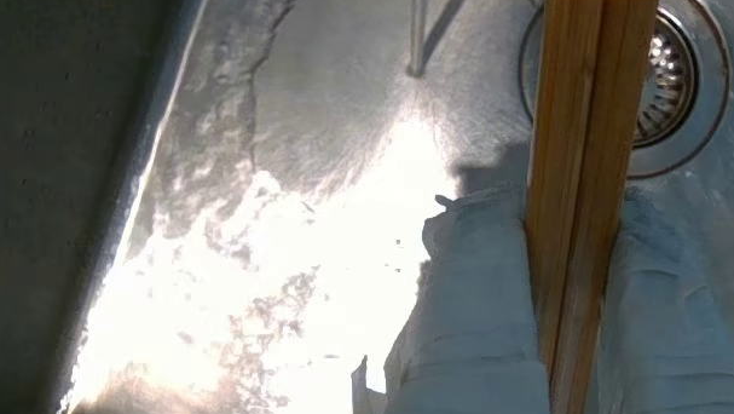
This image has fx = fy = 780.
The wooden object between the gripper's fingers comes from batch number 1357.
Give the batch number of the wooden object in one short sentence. The wooden object's batch number is 1357.
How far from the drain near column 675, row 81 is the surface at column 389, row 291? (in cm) 20.2 cm
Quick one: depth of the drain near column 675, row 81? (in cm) 43.5 cm
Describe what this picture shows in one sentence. A gripper with pale wrapped fingers holds a long wooden object over a wet metal sink, where a thin stream of water is falling and bright light is reflecting.
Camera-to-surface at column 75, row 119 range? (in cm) 38.2 cm
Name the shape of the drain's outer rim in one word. Round
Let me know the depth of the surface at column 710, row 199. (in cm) 41.5 cm
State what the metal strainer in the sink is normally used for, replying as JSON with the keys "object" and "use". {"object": "sink strainer", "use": "letting water drain away while catching food scraps"}
